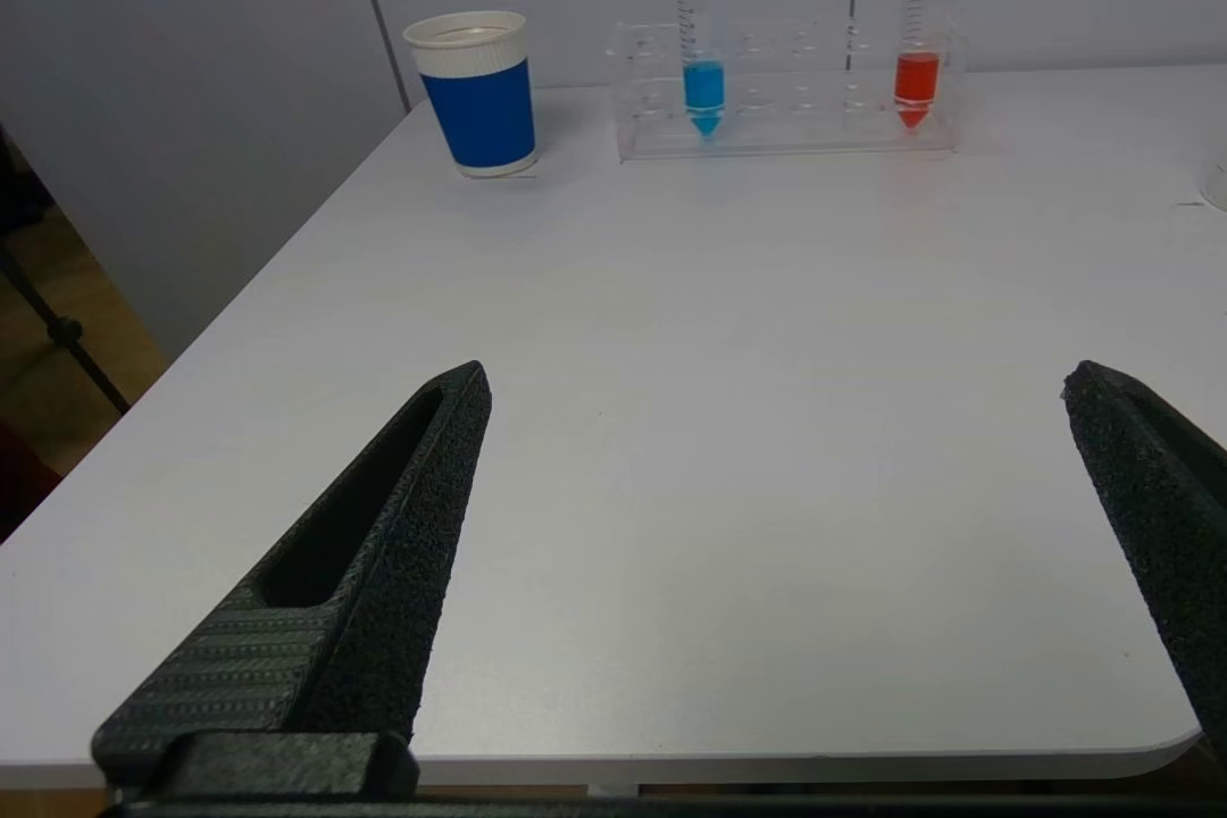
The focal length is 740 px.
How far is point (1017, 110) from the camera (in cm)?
58.5
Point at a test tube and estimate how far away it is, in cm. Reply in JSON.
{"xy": [703, 69], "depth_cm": 50.5}
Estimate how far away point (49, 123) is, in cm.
73.4
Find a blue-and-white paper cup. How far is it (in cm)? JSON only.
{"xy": [470, 49], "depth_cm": 46.1}
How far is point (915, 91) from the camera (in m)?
0.517
